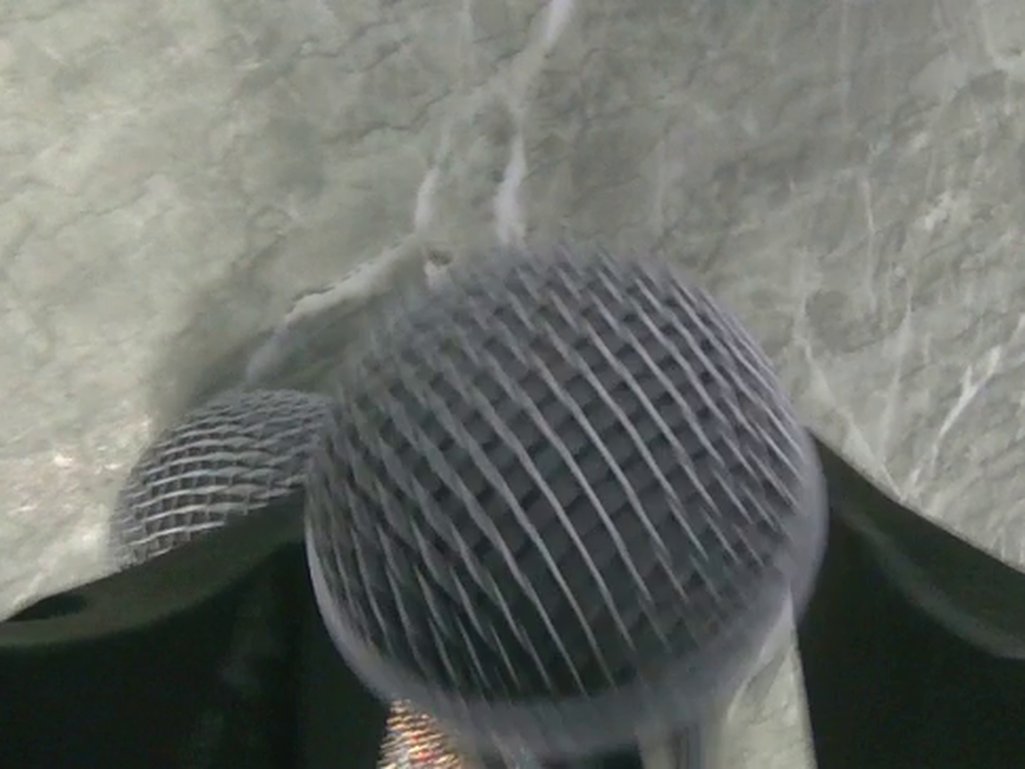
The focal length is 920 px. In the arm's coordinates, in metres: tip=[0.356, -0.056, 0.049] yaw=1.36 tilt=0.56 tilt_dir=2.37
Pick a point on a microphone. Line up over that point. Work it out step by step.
Microphone: pixel (567, 499)
Spot straight below the gripper: (602, 440)
Error right in the picture ≈ -0.014 m
Error up in the picture ≈ 0.012 m, ignoring height (the point only appears below the landing spot because of the viewpoint)
Picture right, in the arm's axes = (cos(yaw), sin(yaw)) = (cos(1.36), sin(1.36)) = (0.209, 0.978)
Picture up, in the arm's axes = (-sin(yaw), cos(yaw)) = (-0.978, 0.209)
Move = error right · picture right + error up · picture up = -0.014 · (0.209, 0.978) + 0.012 · (-0.978, 0.209) = (-0.015, -0.011) m
Target = tip + move = (0.356, -0.056) + (-0.015, -0.011) = (0.341, -0.067) m
Length of the move = √((-0.015)² + (-0.011)²) = 0.019 m
Lined up already (within 0.02 m)? 0.019 < 0.02, so yes
